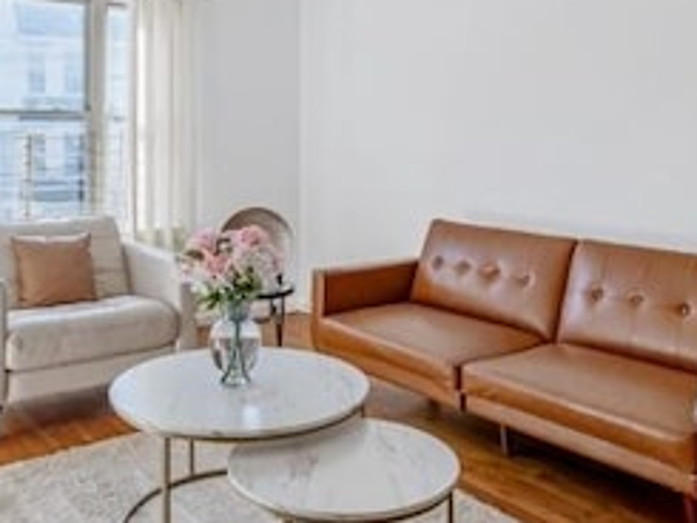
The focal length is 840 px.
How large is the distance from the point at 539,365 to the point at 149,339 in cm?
173

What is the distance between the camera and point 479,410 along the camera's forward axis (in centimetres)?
330

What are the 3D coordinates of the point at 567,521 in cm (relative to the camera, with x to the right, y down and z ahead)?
(72, 83, 296)

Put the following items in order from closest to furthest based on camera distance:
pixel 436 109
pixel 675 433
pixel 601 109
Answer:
pixel 675 433 → pixel 601 109 → pixel 436 109

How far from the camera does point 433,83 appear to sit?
4.65 meters

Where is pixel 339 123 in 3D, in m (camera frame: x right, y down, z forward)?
(-0.06, -0.91, 5.40)

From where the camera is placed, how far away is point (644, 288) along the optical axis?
3.39 metres

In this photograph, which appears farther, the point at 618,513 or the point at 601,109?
the point at 601,109

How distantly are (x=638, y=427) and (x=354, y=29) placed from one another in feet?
10.7

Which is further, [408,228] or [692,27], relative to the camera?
[408,228]

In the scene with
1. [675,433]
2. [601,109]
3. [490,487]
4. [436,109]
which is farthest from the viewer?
[436,109]

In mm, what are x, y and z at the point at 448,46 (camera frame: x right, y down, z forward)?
(548, -1198, 4540)

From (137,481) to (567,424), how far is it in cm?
152

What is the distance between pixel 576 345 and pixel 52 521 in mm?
2071

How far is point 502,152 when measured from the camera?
4318mm

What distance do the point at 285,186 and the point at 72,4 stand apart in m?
1.84

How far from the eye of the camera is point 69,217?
15.3 feet

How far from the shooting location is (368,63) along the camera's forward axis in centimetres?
511

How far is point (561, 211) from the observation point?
407cm

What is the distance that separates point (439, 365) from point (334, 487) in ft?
4.17

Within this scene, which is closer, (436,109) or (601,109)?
(601,109)

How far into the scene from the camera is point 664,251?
3.45 meters

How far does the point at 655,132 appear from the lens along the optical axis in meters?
3.61
